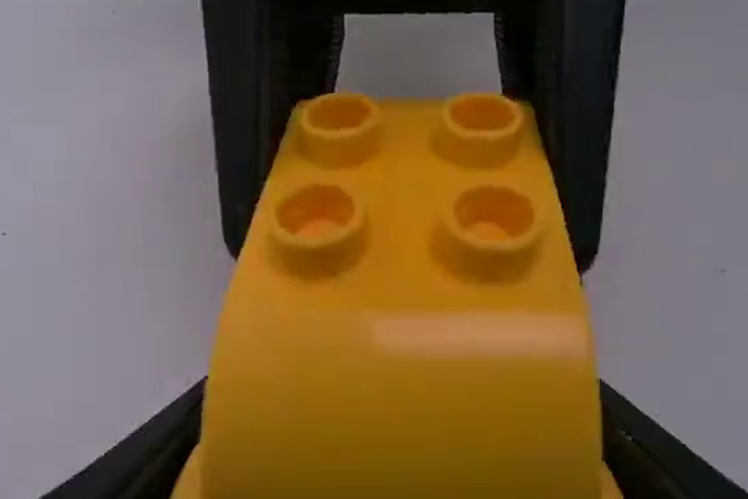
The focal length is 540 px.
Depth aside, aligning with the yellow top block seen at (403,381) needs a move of 0.000 meters right and 0.040 meters up.
